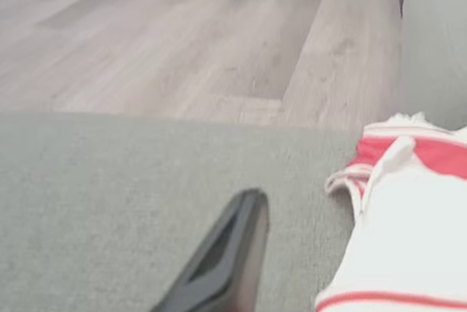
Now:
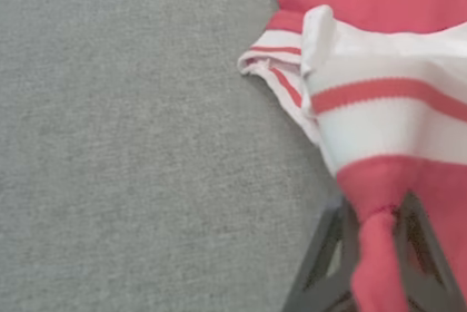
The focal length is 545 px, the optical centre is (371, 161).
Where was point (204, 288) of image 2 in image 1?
out of view
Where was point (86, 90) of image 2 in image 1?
out of view
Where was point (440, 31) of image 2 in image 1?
out of view
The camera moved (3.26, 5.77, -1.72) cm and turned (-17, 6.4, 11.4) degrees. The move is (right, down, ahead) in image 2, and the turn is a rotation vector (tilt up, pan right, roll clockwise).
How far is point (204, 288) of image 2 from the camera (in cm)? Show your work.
In image 1: out of view, so can't triangulate
Estimated depth: about 14.4 cm
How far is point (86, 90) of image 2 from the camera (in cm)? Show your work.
In image 1: out of view, so can't triangulate
Estimated depth: about 19.5 cm
